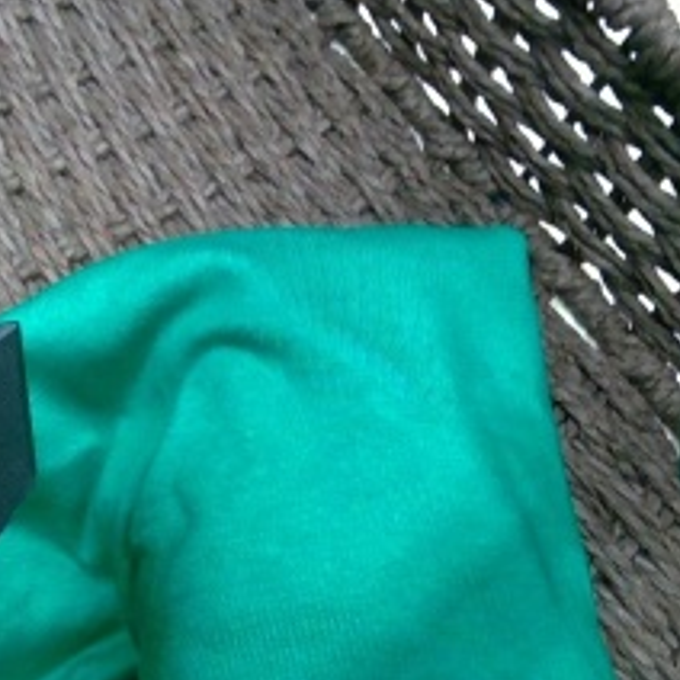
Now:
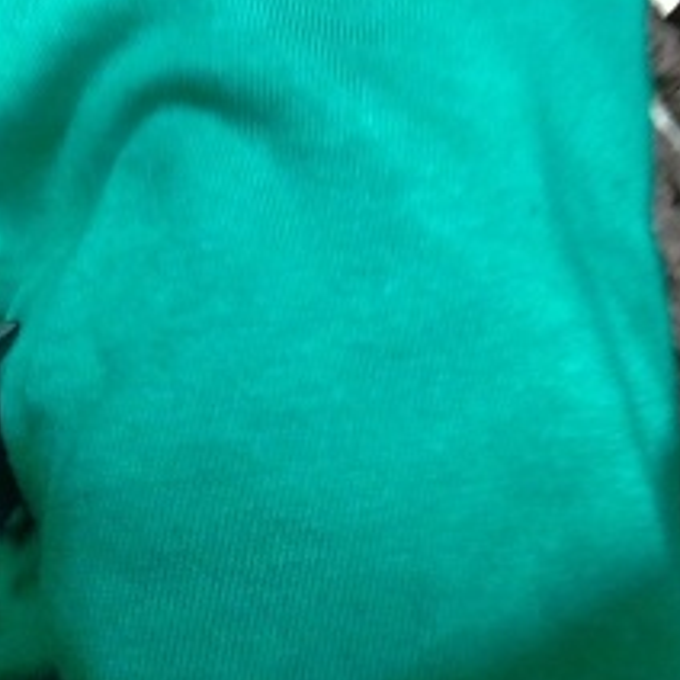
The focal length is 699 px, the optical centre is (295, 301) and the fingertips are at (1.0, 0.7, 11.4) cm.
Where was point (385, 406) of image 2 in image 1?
[364, 529]
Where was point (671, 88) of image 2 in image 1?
[570, 295]
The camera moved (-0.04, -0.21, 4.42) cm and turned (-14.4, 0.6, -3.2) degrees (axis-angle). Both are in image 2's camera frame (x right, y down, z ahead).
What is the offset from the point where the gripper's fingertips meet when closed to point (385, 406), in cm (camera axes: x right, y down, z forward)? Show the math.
Same point in image 1: (364, 529)
Lens distortion: small
With the camera's turn undone = (364, 529) rotated by (14.4, -0.6, 3.2) degrees = (346, 349)
Disparity in y = 349 − 406 = -57 px
Pixels from centre = 349 − 301 = 48 px
Depth = (focal length × move down − pixels from centre × move ahead) / disparity = (699 × (-0.21) − 48 × 4.42) / (-57) = (-146.79 − 212.16) / (-57) = -358.95 / (-57) = 6.3 cm
Right of the camera = (x − centre x) × depth / focal length = (385 − 295) × 6.3 / 699 = 0.8 cm
Down from the camera = (y − centre y) × depth / focal length = (406 − 301) × 6.3 / 699 = 0.9 cm
Offset = (right, down, depth) − fingertips = (0.8, 0.9, 6.3) − (1.0, 0.7, 11.4) = (-0.2, 0.2, -5.1) cm
Is that point where the fingertips would close? maybe
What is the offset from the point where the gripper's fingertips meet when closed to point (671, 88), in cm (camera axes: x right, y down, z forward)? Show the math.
Same point in image 1: (570, 295)
Lens distortion: small
With the camera's turn undone = (570, 295) rotated by (14.4, -0.6, 3.2) degrees = (575, 132)
Disparity in x = 575 − 671 = -96 px
Pixels from centre = 575 − 295 = 280 px
Depth = (focal length × move right − pixels from centre × move ahead) / disparity = (699 × (-0.04) − 280 × 4.42) / (-96) = (-27.96 − 1237.6) / (-96) = -1265.56 / (-96) = 13.2 cm
Right of the camera = (x − centre x) × depth / focal length = (671 − 295) × 13.2 / 699 = 7.1 cm
Down from the camera = (y − centre y) × depth / focal length = (88 − 301) × 13.2 / 699 = -4.0 cm
Offset = (right, down, depth) − fingertips = (7.1, -4.0, 13.2) − (1.0, 0.7, 11.4) = (6.1, -4.7, 1.8) cm
Is that point where the fingertips would close? no
